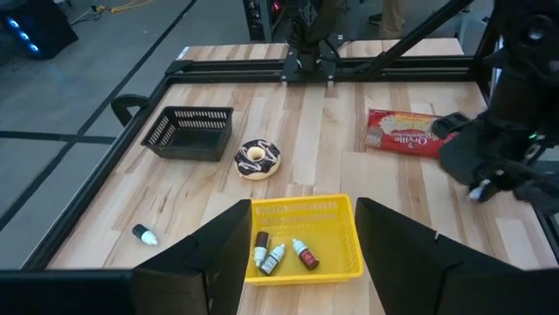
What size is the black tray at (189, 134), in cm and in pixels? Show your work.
Physical span ≈ 16.1 cm
Opposite edges: (149, 131), (230, 134)
Span in pixels = √((230 − 149)² + (134 − 131)²) = 81 px
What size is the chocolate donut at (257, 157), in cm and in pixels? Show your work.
Physical span ≈ 8.0 cm
Opposite edges: (236, 165), (280, 154)
Span in pixels = √((280 − 236)² + (165 − 154)²) = 45 px
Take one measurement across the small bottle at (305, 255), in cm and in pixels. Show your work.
Physical span ≈ 5.0 cm
Opposite edges: (292, 239), (315, 267)
Span in pixels = √((315 − 292)² + (267 − 239)²) = 36 px
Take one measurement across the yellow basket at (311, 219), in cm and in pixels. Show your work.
Physical span ≈ 11.5 cm
Opposite edges: (299, 198), (305, 283)
Span in pixels = √((305 − 299)² + (283 − 198)²) = 85 px
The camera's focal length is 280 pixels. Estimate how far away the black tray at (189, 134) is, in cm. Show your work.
Depth = focal length × physical span ÷ span in pixels = 280 × 16.1 ÷ 81 = 55.7 cm
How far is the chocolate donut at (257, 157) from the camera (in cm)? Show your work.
Depth = focal length × physical span ÷ span in pixels = 280 × 8.0 ÷ 45 = 49.8 cm
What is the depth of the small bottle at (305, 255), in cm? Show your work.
Depth = focal length × physical span ÷ span in pixels = 280 × 5.0 ÷ 36 = 38.9 cm
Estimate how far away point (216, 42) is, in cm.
283.3
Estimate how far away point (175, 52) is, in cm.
281.6
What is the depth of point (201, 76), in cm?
73.3
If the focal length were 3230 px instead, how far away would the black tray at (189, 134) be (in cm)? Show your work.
Depth = focal length × physical span ÷ span in pixels = 3230 × 16.1 ÷ 81 = 642.0 cm
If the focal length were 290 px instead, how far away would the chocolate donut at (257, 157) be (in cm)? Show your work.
Depth = focal length × physical span ÷ span in pixels = 290 × 8.0 ÷ 45 = 51.6 cm
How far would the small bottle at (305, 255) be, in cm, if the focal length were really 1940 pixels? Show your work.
Depth = focal length × physical span ÷ span in pixels = 1940 × 5.0 ÷ 36 = 269.4 cm
